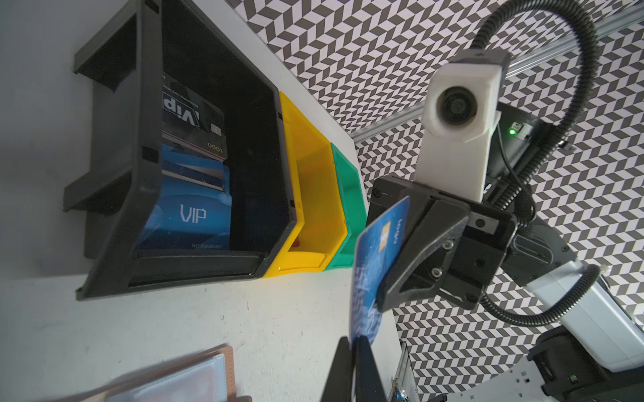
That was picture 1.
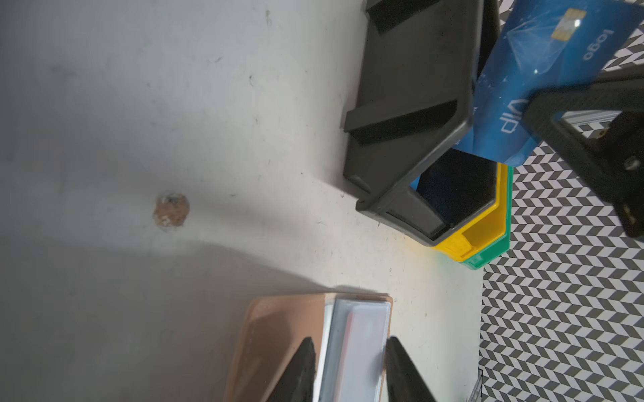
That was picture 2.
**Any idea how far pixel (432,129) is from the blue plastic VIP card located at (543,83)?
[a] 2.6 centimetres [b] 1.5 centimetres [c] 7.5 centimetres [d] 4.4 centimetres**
c

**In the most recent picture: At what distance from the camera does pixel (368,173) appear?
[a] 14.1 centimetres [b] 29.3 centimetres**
a

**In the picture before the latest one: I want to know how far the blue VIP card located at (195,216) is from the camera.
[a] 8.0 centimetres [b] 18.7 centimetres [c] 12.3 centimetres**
b

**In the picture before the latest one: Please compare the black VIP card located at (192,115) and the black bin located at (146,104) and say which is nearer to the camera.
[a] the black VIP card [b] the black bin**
b

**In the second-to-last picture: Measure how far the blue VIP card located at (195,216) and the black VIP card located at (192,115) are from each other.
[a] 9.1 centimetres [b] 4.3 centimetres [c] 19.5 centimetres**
a

